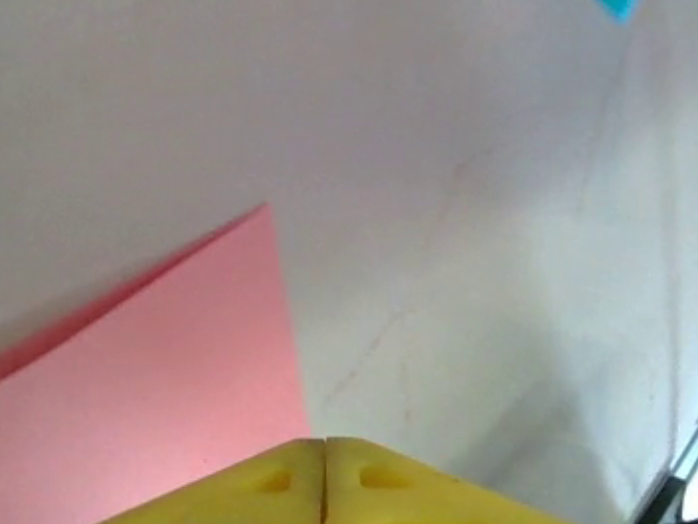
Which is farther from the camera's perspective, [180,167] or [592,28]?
[592,28]

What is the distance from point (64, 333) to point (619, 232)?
297 mm

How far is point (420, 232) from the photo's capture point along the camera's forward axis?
0.233 m

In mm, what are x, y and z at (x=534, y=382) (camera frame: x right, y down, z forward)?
(75, 48, 325)

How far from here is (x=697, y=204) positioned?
478 millimetres

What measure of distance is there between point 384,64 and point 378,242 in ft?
0.160

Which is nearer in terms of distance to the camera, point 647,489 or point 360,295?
point 360,295

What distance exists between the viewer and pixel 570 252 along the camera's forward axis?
0.330 metres

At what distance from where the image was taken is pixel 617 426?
1.406 feet

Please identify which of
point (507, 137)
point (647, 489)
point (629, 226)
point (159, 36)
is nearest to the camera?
point (159, 36)

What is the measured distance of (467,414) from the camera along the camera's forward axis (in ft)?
0.925

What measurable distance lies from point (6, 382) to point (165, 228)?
1.63 inches

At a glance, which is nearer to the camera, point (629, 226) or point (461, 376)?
point (461, 376)

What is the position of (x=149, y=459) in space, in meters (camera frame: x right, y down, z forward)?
(-0.042, 0.041, 0.165)

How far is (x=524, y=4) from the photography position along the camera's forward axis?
0.844 feet

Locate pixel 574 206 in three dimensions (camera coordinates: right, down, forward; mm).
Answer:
(93, -23, 325)

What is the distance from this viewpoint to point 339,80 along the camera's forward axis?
18.9cm

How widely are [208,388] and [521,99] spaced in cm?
15.5

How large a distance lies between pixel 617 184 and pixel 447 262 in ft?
0.490

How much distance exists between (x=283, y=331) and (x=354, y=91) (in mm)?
62

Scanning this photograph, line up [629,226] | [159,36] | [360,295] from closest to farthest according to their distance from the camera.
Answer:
1. [159,36]
2. [360,295]
3. [629,226]

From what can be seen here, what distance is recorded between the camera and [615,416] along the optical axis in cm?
42.2

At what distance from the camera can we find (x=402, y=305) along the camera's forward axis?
233mm
